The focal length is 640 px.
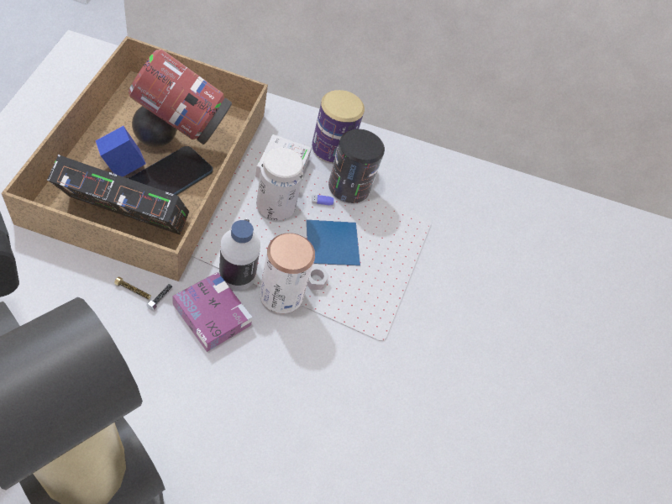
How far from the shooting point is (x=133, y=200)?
0.901 meters

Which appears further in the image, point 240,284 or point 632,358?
point 632,358

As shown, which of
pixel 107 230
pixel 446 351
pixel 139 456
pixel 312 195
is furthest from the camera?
pixel 312 195

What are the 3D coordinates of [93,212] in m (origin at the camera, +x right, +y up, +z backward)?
(-0.373, 0.061, -0.981)

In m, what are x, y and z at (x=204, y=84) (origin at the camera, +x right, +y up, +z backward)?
(-0.203, 0.259, -0.984)

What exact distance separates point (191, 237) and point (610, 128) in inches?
37.82

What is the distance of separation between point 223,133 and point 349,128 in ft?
0.744

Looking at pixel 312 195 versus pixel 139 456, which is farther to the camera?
pixel 312 195

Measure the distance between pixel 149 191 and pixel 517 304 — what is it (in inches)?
23.65

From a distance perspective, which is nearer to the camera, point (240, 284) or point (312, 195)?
point (240, 284)

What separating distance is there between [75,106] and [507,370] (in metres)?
0.786

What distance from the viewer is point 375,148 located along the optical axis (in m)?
1.015

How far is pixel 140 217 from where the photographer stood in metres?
0.943

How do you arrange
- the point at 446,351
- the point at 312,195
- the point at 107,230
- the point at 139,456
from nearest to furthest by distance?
1. the point at 139,456
2. the point at 107,230
3. the point at 446,351
4. the point at 312,195

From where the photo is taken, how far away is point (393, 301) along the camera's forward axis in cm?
99.3

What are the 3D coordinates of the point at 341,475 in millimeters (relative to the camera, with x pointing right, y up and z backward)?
(7, -292, -834)

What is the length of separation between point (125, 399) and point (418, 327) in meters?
0.592

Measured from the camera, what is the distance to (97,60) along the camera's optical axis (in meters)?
1.163

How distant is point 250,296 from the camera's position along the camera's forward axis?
0.954 metres

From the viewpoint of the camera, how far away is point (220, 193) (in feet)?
3.362

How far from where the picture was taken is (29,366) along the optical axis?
0.423m

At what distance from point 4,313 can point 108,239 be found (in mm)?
414

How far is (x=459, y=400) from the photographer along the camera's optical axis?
92.4 centimetres
